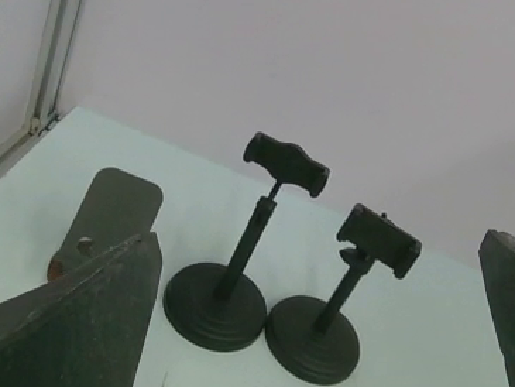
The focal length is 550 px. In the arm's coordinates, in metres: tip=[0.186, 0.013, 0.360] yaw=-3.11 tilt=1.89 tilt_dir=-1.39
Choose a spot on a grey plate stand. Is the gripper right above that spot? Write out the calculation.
Grey plate stand: pixel (110, 218)
Going straight down, the gripper lands: below the image
Gap right in the image ≈ -0.094 m
Gap up in the image ≈ 0.301 m
Image right, in the arm's axes = (cos(yaw), sin(yaw)) = (cos(-3.11), sin(-3.11)) = (-1.000, -0.032)
Image up, in the arm's axes = (-sin(yaw), cos(yaw)) = (0.032, -1.000)
Move = gap right · image right + gap up · image up = -0.094 · (-1.000, -0.032) + 0.301 · (0.032, -1.000) = (0.104, -0.298) m
Target = tip + move = (0.186, 0.013) + (0.104, -0.298) = (0.290, -0.285) m
Length of the move = √(0.104² + (-0.298)²) = 0.316 m
Lined up (within 0.02 m)? 0.316 ≥ 0.02, so no
